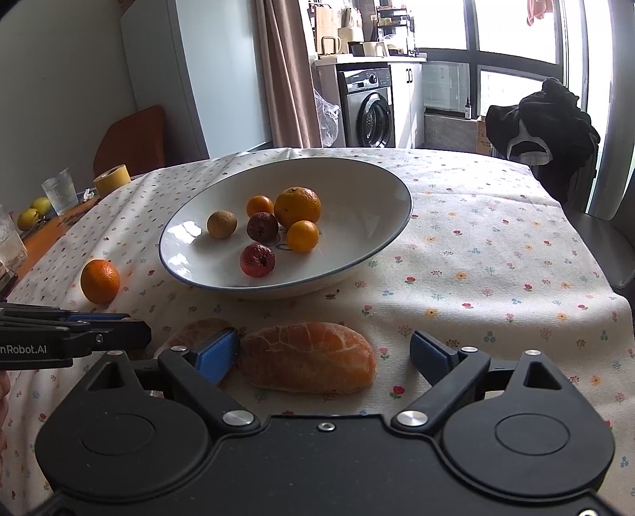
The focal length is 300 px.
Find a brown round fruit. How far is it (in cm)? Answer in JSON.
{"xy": [221, 222], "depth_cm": 25.2}
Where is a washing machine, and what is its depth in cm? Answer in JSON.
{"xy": [364, 90], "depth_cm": 156.0}
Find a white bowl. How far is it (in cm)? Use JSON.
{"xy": [367, 203], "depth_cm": 25.6}
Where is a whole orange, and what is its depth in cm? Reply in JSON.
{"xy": [100, 282], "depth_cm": 20.5}
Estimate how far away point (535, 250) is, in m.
0.205
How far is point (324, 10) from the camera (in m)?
1.193
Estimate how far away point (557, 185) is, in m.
0.791
